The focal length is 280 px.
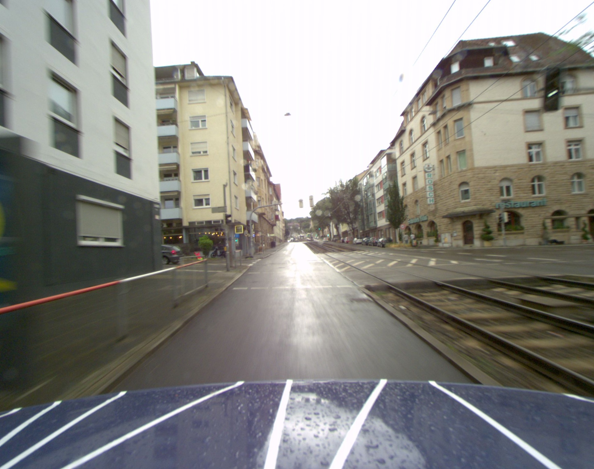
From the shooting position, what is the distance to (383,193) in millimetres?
53731

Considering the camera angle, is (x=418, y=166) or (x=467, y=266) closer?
(x=467, y=266)

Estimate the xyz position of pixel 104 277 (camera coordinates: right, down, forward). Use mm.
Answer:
(-6438, 1462, 9081)

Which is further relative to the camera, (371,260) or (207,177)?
(207,177)

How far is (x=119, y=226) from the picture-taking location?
10.1 metres

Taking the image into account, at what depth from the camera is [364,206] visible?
69.8m

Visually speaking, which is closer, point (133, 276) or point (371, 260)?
point (133, 276)

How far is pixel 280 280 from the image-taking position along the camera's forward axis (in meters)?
11.2

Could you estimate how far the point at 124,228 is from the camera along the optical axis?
10344 millimetres

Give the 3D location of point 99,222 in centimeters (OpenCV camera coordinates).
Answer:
(-660, -38, 915)

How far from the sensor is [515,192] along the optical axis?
1097 inches

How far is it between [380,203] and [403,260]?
4546 centimetres

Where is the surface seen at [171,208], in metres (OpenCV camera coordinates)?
(-12.28, -2.55, 26.95)

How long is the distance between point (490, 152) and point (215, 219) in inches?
1107

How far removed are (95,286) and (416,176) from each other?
39203mm

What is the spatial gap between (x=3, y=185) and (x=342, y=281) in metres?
7.61

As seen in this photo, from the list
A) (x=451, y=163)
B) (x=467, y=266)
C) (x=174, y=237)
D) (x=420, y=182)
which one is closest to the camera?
(x=467, y=266)

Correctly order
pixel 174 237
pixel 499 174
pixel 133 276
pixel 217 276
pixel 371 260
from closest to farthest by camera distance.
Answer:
pixel 133 276 < pixel 217 276 < pixel 371 260 < pixel 499 174 < pixel 174 237

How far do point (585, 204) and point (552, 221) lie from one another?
11.8 ft

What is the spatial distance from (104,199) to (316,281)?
769 cm

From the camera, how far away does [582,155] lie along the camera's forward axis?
91.4ft

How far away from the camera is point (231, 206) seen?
28210mm

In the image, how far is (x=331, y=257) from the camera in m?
17.5
